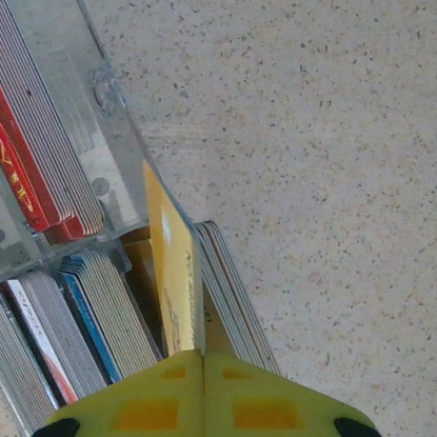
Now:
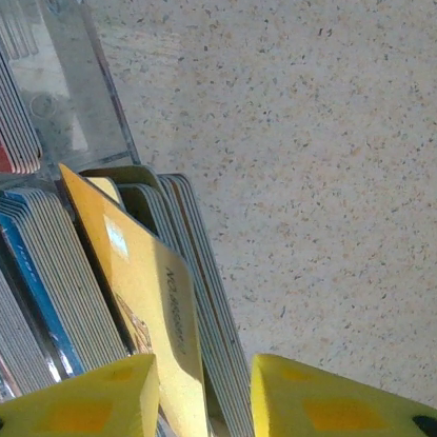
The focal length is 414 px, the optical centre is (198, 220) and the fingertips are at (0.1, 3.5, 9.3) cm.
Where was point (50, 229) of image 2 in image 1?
[102, 281]
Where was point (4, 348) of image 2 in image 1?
[79, 388]
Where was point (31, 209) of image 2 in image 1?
[87, 266]
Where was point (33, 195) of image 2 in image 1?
[89, 255]
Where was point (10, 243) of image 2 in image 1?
[74, 297]
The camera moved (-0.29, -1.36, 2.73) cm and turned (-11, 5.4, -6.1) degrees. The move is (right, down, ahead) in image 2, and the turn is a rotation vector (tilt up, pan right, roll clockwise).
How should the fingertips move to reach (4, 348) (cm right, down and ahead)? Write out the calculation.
In image 1: (79, 388)
Lens distortion: small
With the camera's turn undone = (79, 388) rotated by (11, -5.4, 6.1) degrees = (30, 290)
Parallax in y = 290 - 348 = -58 px
Pixels from centre = 290 - 220 = 70 px
Depth = (focal length * move down - pixels from centre * move ahead) / parallax = (414 * (-1.36) - 70 * 2.73) / (-58) = (-563.04 - 191.1) / (-58) = -754.14 / (-58) = 13.0 cm
Right of the camera = (x - centre x) * depth / focal length = (4 - 198) * 13.0 / 414 = -6.1 cm
Down from the camera = (y - centre y) * depth / focal length = (348 - 220) * 13.0 / 414 = 4.0 cm
Offset = (right, down, depth) - fingertips = (-6.1, 4.0, 13.0) - (0.1, 3.5, 9.3) = (-6.2, 0.5, 3.7) cm
Between the fingers? no
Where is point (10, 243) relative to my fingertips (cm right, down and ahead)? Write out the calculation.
In image 1: (74, 297)
Lens distortion: small
With the camera's turn undone = (74, 297) rotated by (11, -5.4, 6.1) degrees = (29, 202)
Parallax in y = 202 - 243 = -41 px
Pixels from centre = 202 - 220 = -18 px
Depth = (focal length * move down - pixels from centre * move ahead) / parallax = (414 * (-1.36) - (-18) * 2.73) / (-41) = (-563.04 - (-49.14)) / (-41) = -513.9 / (-41) = 12.5 cm
Right of the camera = (x - centre x) * depth / focal length = (10 - 198) * 12.5 / 414 = -5.7 cm
Down from the camera = (y - centre y) * depth / focal length = (243 - 220) * 12.5 / 414 = 0.7 cm
Offset = (right, down, depth) - fingertips = (-5.7, 0.7, 12.5) - (0.1, 3.5, 9.3) = (-5.8, -2.8, 3.2) cm
Between the fingers? no
